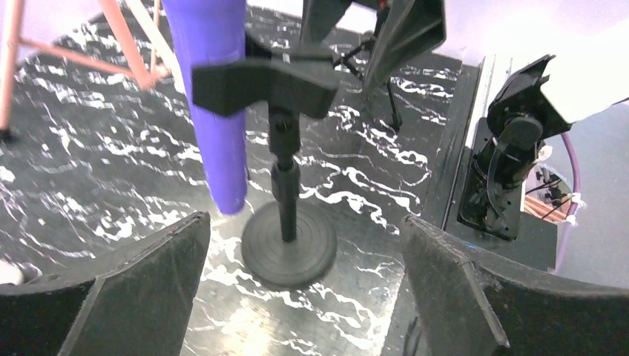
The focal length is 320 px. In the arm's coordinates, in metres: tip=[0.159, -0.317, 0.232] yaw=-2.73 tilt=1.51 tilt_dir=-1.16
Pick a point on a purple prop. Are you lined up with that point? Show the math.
Purple prop: pixel (206, 21)
Spot straight below the gripper: (299, 325)
Error right in the image ≈ -0.043 m
Error up in the image ≈ 0.060 m
Image right, in the arm's axes = (cos(yaw), sin(yaw)) = (cos(-2.73), sin(-2.73)) = (-0.916, -0.400)
Image up, in the arm's axes = (-sin(yaw), cos(yaw)) = (0.400, -0.916)
Move = error right × image right + error up × image up = -0.043 × (-0.916, -0.400) + 0.060 × (0.400, -0.916) = (0.063, -0.038) m
Goal = tip + move = (0.159, -0.317) + (0.063, -0.038) = (0.222, -0.355) m
Distance to move = √(0.063² + (-0.038)²) = 0.074 m
Lined up (within 0.02 m)? 0.074 ≥ 0.02, so no
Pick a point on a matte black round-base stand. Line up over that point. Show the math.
Matte black round-base stand: pixel (289, 233)
Spot straight below the gripper: (299, 325)
Error right in the image ≈ -0.012 m
Error up in the image ≈ 0.084 m
Image right, in the arm's axes = (cos(yaw), sin(yaw)) = (cos(-2.73), sin(-2.73)) = (-0.916, -0.400)
Image up, in the arm's axes = (-sin(yaw), cos(yaw)) = (0.400, -0.916)
Move = error right × image right + error up × image up = -0.012 × (-0.916, -0.400) + 0.084 × (0.400, -0.916) = (0.045, -0.072) m
Goal = tip + move = (0.159, -0.317) + (0.045, -0.072) = (0.204, -0.389) m
Distance to move = √(0.045² + (-0.072)²) = 0.085 m
Lined up before moving (within 0.02 m)? 0.085 ≥ 0.02, so no
